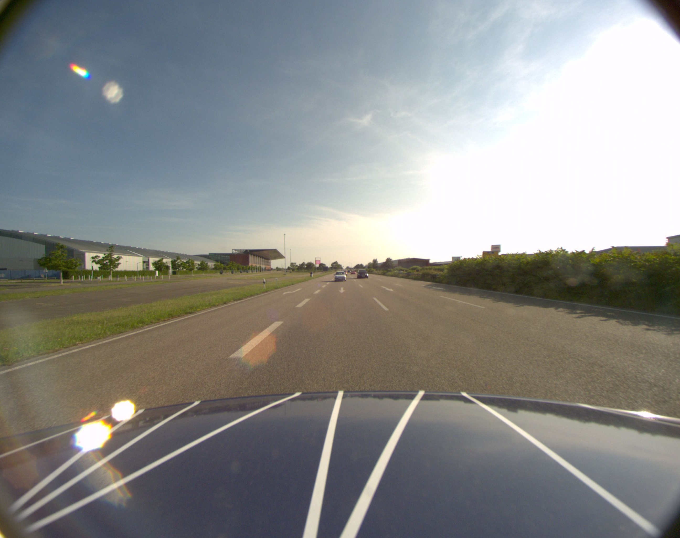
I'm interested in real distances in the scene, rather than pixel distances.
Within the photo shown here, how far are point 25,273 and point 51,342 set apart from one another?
7680 centimetres

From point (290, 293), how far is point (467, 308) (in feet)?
39.4

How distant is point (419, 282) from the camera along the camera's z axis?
83.2 feet

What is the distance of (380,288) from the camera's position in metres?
20.4

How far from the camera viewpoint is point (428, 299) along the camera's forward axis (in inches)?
493

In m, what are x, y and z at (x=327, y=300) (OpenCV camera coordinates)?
(-0.75, 1.60, 13.06)

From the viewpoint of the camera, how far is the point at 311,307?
10990mm

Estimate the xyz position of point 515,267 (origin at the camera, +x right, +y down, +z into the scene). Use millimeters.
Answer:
(9789, -227, 13387)

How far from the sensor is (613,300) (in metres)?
8.61

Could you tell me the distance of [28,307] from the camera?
18174 millimetres

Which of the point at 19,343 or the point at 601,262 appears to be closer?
the point at 19,343

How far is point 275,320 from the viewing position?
820cm

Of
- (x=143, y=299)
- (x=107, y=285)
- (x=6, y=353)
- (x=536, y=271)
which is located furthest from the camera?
(x=107, y=285)

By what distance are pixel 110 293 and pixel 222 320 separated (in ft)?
95.9

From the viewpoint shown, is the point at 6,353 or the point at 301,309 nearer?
the point at 6,353

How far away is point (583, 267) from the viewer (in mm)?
9863

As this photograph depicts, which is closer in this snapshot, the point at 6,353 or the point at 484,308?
the point at 6,353

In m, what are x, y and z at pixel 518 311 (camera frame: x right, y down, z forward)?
(6.40, 1.42, 8.64)

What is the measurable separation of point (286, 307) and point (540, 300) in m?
11.7

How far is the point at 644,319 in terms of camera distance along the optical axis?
682cm

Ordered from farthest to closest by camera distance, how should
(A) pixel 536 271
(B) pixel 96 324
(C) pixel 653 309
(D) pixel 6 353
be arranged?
(A) pixel 536 271 > (B) pixel 96 324 > (C) pixel 653 309 > (D) pixel 6 353

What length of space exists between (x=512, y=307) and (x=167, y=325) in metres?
12.7

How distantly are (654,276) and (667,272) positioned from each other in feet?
1.37
